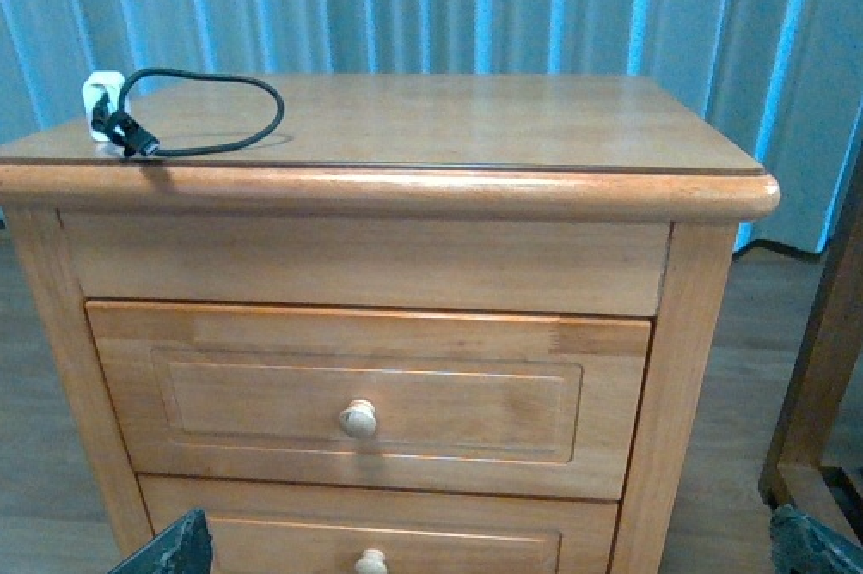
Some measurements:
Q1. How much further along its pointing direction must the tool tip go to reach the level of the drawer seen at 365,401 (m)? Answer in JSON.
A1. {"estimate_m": 0.328}

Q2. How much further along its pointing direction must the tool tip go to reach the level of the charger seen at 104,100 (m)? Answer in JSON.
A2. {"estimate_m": 0.354}

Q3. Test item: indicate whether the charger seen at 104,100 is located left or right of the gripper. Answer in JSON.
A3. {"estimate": "left"}

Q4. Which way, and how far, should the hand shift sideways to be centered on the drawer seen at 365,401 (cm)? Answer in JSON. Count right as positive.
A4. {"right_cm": -5.0}

